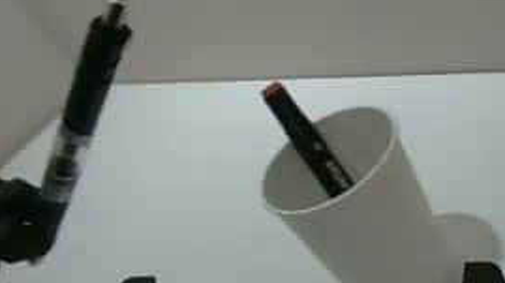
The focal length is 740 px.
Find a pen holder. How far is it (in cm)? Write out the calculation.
Pixel: (374, 233)
Endpoints: (312, 252), (424, 200)
Span in pixels = √((424 - 312)² + (252 - 200)²) = 123 px
True span ≈ 7.0 cm
Depth = focal length · true span / span in pixels = 740 · 7.0 / 123 = 42.1 cm
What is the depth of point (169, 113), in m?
0.89
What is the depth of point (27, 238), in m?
0.27
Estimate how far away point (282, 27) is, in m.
0.76
